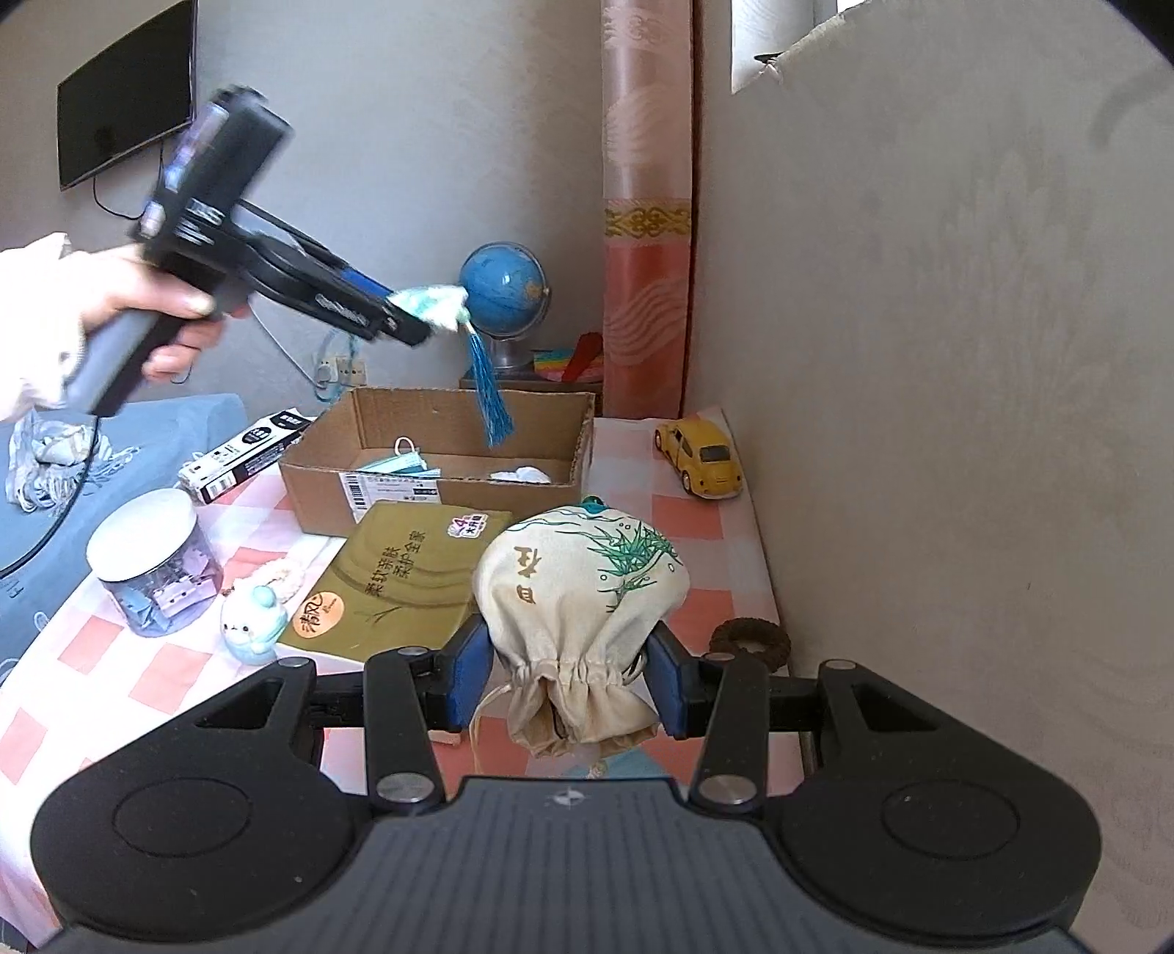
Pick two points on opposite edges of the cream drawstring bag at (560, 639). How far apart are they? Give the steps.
True size ≈ 4.2 cm
Edges: (498, 655), (673, 611)
Size in the image = √((673 - 498)² + (655 - 611)²) = 180 px
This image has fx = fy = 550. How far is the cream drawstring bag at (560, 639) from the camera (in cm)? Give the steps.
Distance from the camera = focal length · true size / size in the image = 550 · 4.2 / 180 = 12.8 cm
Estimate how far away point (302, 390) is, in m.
1.479
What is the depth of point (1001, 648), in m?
0.117
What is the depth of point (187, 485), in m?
0.462
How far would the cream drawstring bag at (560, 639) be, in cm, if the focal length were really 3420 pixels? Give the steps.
Distance from the camera = focal length · true size / size in the image = 3420 · 4.2 / 180 = 79.8 cm
